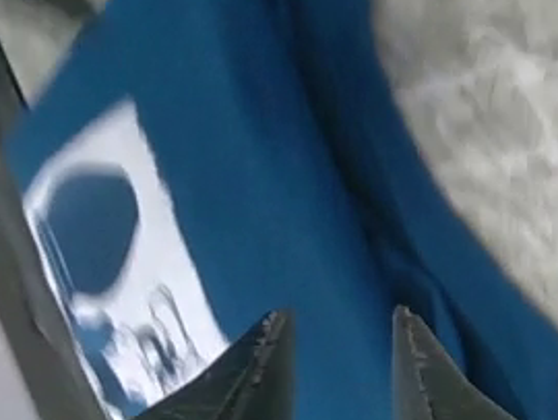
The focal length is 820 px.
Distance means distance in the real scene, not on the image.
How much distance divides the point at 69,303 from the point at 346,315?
169mm

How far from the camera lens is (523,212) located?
24.4 cm

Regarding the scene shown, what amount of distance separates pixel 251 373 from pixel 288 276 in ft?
0.561

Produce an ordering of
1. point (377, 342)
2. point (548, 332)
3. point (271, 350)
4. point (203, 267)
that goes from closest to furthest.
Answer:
point (271, 350) < point (548, 332) < point (377, 342) < point (203, 267)

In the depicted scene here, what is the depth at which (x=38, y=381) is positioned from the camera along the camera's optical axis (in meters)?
0.500

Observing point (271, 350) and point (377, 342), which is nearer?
point (271, 350)

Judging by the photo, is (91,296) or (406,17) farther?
(91,296)

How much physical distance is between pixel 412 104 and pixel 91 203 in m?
0.160

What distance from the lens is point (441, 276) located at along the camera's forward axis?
10.41 inches

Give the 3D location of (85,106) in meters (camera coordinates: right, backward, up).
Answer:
(-0.082, -0.362, 0.044)

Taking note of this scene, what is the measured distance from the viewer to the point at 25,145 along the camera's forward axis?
0.400m

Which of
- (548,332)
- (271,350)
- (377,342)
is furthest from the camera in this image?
(377,342)

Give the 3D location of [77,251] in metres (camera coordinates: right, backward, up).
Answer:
(-0.089, -0.375, -0.019)

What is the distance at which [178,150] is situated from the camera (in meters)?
0.320

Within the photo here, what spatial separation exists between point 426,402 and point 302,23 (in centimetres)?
21.2

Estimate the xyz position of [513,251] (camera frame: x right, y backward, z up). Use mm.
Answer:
(73, -248, -13)

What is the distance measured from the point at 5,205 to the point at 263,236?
0.259m

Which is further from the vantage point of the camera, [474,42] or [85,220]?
[85,220]

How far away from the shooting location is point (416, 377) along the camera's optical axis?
0.108 meters

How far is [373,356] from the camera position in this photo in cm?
26.4

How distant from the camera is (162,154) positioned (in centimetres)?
32.8

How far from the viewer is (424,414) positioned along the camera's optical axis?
9.4 centimetres
